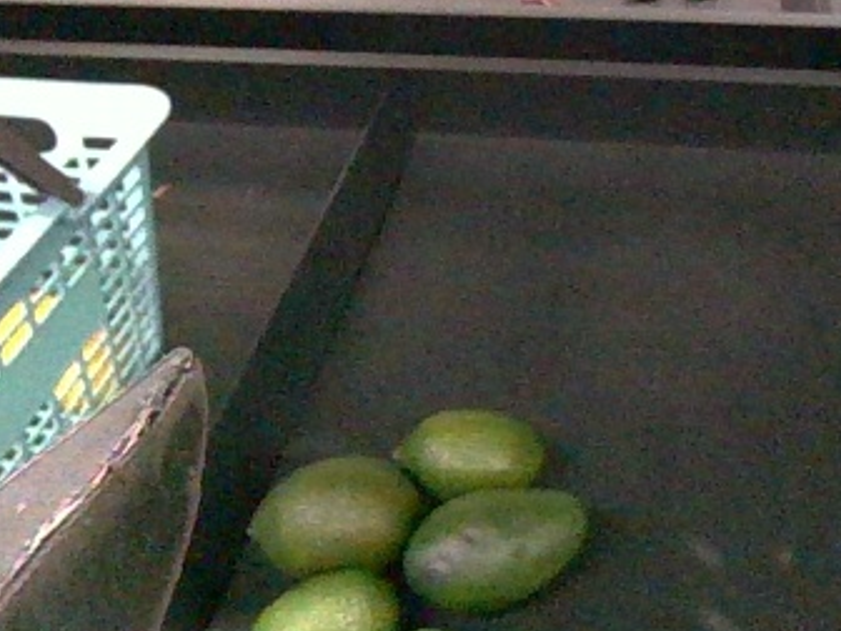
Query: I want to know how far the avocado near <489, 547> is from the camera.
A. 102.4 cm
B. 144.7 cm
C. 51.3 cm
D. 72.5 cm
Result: C
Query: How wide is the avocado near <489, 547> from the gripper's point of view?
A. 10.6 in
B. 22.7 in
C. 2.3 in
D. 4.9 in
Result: C
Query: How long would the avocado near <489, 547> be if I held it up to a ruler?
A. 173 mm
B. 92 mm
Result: B
